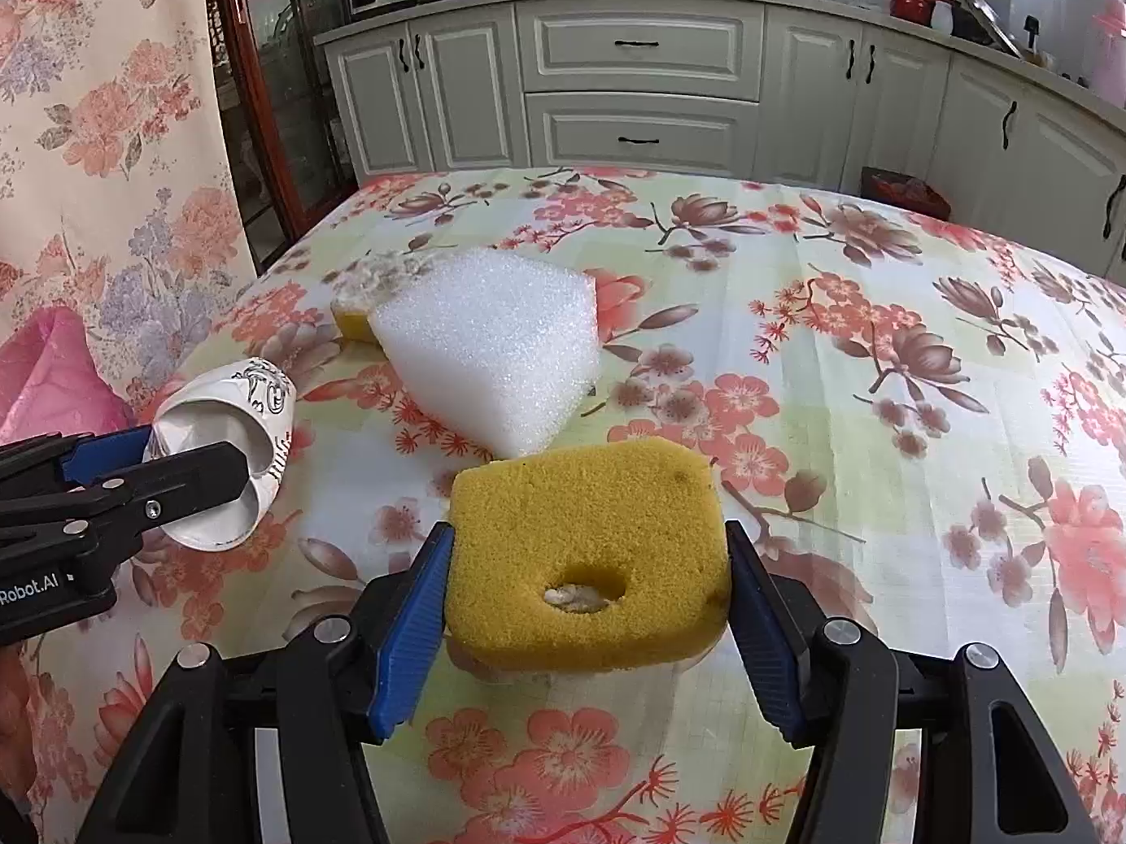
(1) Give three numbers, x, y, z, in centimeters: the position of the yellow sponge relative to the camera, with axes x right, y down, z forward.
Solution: [0.8, 2.5, 11.1]
